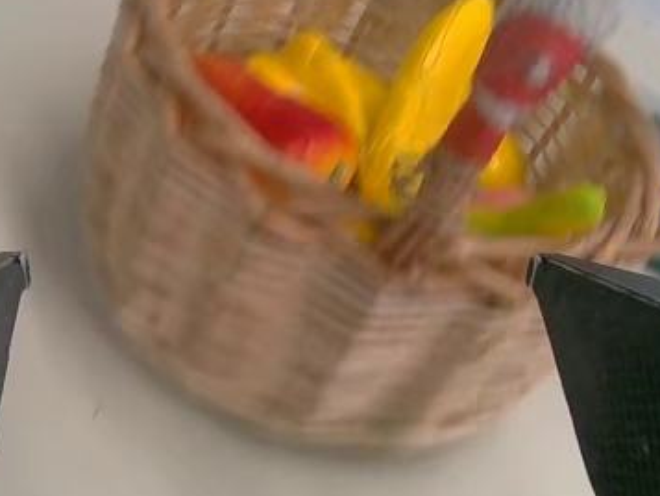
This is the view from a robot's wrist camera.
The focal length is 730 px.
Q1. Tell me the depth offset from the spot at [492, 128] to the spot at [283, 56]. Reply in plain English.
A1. The gap is 5.8 in.

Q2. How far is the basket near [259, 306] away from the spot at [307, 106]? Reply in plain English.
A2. Close to 3.5 in.

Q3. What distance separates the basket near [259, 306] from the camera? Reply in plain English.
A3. 7.8 in, roughly.

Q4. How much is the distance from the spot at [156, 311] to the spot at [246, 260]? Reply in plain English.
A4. Around 1.8 in, point to point.

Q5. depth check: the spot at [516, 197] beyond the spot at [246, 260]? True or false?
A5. true

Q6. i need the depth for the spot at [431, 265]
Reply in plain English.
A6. Maybe 7.0 in.

